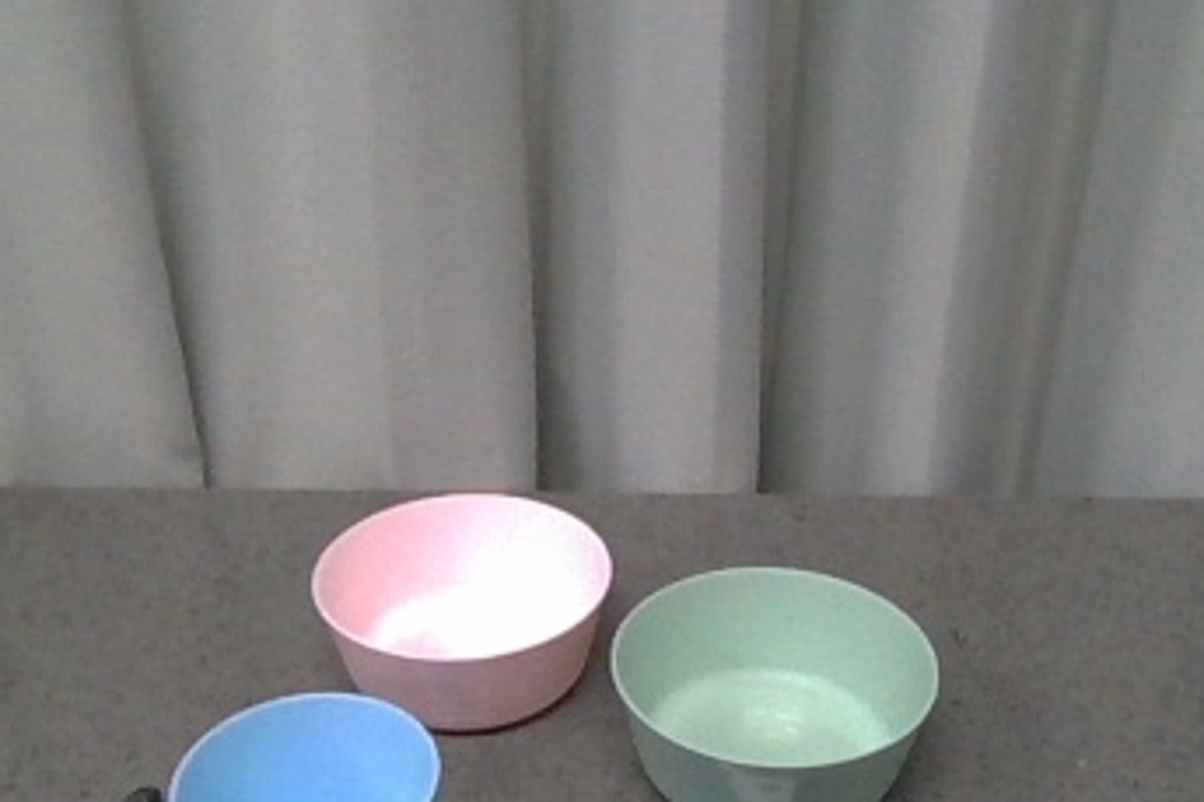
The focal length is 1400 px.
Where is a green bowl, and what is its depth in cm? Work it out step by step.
Location: (778, 688)
Opposite edges: (624, 703), (932, 703)
Span in the image = 932 − 624 = 308 px
Actual span ≈ 11.3 cm
Depth = focal length × actual span ÷ span in the image = 1400 × 11.3 ÷ 308 = 51.4 cm
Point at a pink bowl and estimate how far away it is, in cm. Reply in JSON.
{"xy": [456, 604], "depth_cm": 60.7}
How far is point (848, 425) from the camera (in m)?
0.725
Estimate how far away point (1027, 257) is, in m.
0.689
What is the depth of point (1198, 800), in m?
0.509
